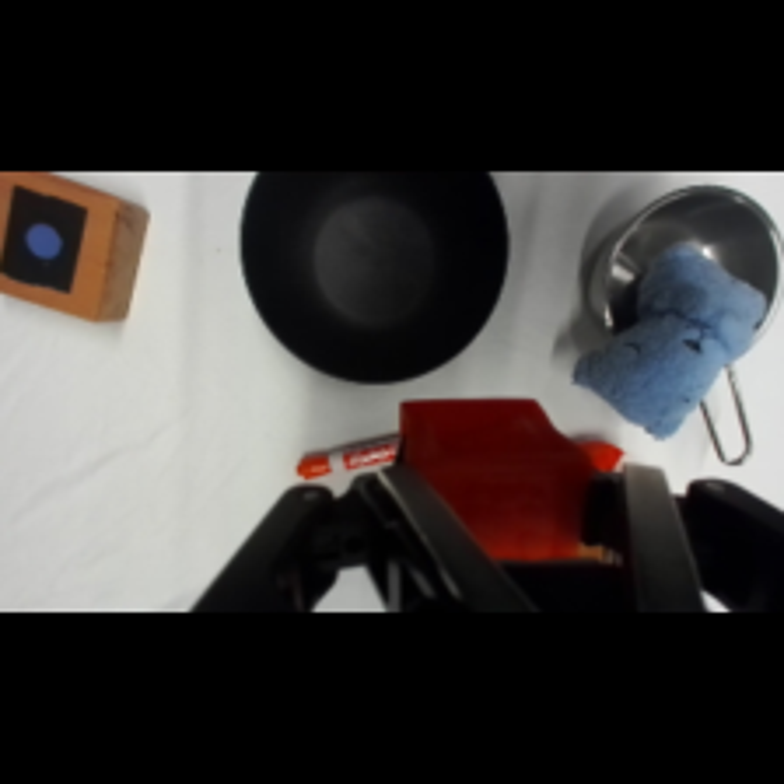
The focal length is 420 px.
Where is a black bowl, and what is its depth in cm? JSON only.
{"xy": [362, 274], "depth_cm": 33.6}
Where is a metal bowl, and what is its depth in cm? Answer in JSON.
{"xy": [729, 229], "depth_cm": 31.8}
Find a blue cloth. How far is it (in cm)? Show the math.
Position in the image: (698, 320)
Opposite edges: (622, 412), (725, 274)
Apparent size = sqrt((725 - 622)^2 + (412 - 274)^2) = 172 px
Real size: about 11.8 cm
Distance from the camera = focal length * real size / apparent size = 420 * 11.8 / 172 = 28.8 cm
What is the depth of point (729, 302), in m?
0.271
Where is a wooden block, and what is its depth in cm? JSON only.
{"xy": [68, 246], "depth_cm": 29.1}
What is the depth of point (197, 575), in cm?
38.4
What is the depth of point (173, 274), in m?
0.332
